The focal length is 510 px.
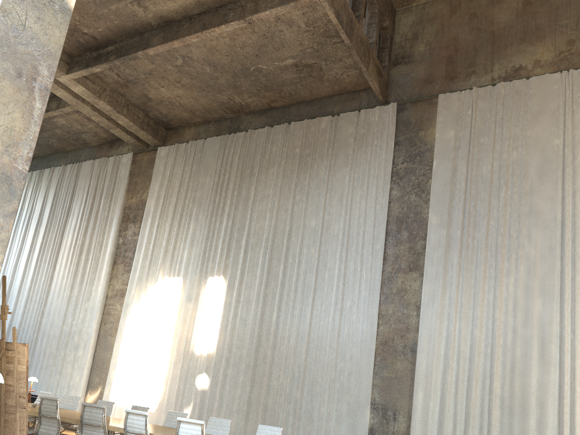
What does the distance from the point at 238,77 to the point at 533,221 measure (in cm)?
800

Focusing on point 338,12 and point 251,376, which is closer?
point 338,12

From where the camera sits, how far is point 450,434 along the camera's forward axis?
9.16 metres

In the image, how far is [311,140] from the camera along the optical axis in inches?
532

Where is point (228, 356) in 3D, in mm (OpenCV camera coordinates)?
(-1494, 3379, 12220)

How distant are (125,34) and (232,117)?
3.76 m

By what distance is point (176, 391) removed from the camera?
12.5 m

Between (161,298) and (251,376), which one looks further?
(161,298)

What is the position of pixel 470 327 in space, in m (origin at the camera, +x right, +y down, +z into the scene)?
(3.50, 2.13, 9.80)

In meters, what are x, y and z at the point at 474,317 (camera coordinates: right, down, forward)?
(3.57, 1.93, 9.78)

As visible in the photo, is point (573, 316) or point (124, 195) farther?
point (124, 195)

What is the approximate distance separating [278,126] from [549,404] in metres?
9.36

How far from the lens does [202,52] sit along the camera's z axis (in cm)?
1310

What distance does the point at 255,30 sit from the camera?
39.7ft

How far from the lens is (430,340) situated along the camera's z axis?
10.0 m

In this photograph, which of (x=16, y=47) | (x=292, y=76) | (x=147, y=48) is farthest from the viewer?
(x=292, y=76)

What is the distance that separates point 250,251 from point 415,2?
7.48 m

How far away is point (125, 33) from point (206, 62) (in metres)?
1.96

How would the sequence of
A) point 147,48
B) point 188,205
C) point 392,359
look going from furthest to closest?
1. point 188,205
2. point 147,48
3. point 392,359

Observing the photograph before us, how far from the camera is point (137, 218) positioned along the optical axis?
52.4 ft

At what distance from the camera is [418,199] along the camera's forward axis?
1158 centimetres

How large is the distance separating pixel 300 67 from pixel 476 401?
863cm

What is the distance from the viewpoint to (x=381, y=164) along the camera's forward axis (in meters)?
12.2
